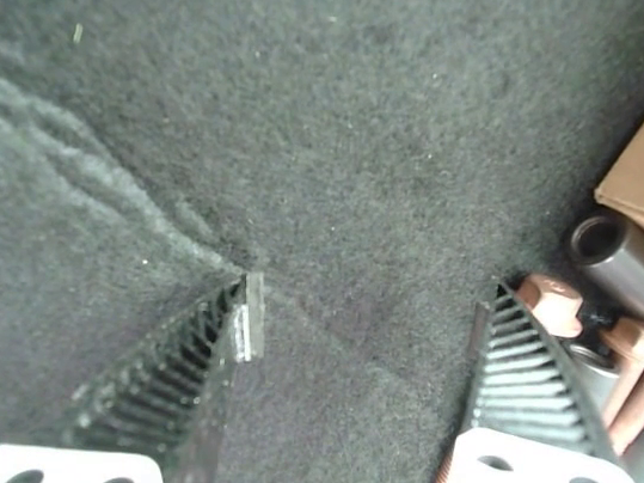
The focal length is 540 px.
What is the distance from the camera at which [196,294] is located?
0.426 ft

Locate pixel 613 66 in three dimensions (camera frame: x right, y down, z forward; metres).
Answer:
(0.073, -0.044, 0.138)

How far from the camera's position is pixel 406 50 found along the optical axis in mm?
124

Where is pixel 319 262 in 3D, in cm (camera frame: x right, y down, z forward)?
(-0.1, 0.5, 13.7)

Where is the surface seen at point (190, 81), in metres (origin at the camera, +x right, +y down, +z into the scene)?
(-0.028, -0.034, 0.115)

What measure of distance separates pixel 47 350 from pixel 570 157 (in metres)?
0.139

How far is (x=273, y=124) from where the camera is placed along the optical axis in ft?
0.401

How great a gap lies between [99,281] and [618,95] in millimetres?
137

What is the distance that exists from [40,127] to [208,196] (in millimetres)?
38

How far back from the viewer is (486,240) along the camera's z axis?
0.477 feet

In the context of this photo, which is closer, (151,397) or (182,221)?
(151,397)

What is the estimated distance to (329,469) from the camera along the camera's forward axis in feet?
0.511

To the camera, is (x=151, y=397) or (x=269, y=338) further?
(x=269, y=338)

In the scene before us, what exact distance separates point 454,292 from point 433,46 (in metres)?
0.064

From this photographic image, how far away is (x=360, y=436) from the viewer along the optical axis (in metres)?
0.155

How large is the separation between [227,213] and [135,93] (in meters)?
0.033

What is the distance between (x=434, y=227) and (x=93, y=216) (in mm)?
82

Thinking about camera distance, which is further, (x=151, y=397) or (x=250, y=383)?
(x=250, y=383)

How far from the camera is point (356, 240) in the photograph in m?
0.136

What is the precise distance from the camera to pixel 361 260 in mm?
138

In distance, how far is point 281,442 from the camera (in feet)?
0.487
